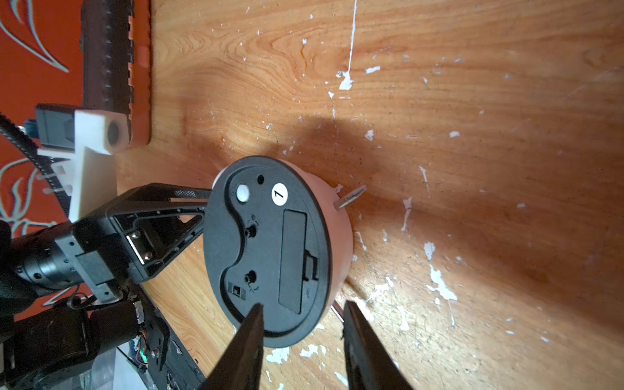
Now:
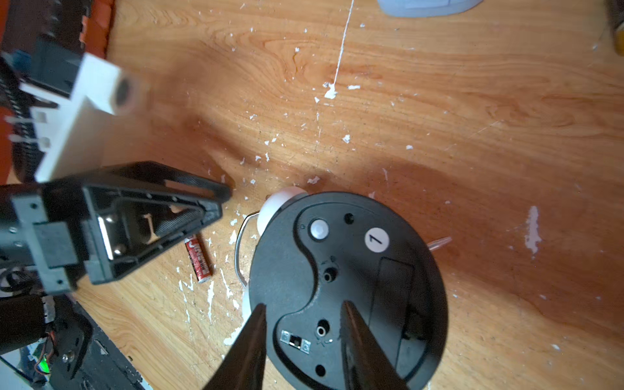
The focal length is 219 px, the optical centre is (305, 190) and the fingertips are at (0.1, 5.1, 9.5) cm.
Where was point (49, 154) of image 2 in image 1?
[73, 197]
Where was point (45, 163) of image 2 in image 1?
[73, 205]
